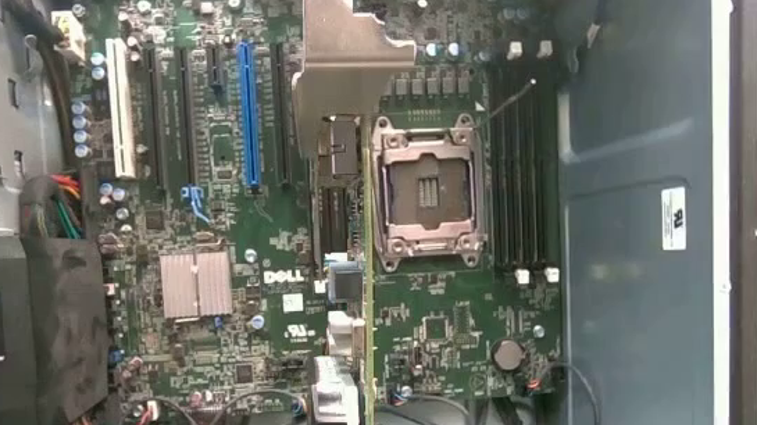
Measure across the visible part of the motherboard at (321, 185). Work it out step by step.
Actual size ≈ 30.6 cm
Endpoints: (97, 195), (556, 175)
Size in the image = sqrt((556 - 97)^2 + (195 - 175)^2) = 459 px
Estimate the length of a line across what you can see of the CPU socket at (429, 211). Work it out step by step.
Actual size ≈ 8.4 cm
Endpoints: (426, 129), (431, 256)
Size in the image = sqrt((431 - 426)^2 + (256 - 129)^2) = 127 px
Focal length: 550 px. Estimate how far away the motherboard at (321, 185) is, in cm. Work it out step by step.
Distance = focal length * actual size / size in the image = 550 * 30.6 / 459 = 36.7 cm
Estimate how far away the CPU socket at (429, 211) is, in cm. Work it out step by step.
Distance = focal length * actual size / size in the image = 550 * 8.4 / 127 = 36.4 cm
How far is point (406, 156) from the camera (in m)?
0.361
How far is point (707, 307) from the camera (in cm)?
24.1
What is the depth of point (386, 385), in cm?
37.6
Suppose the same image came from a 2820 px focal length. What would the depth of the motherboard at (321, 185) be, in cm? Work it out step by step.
Distance = focal length * actual size / size in the image = 2820 * 30.6 / 459 = 188.0 cm
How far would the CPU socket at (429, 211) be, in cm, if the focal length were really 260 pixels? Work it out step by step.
Distance = focal length * actual size / size in the image = 260 * 8.4 / 127 = 17.2 cm
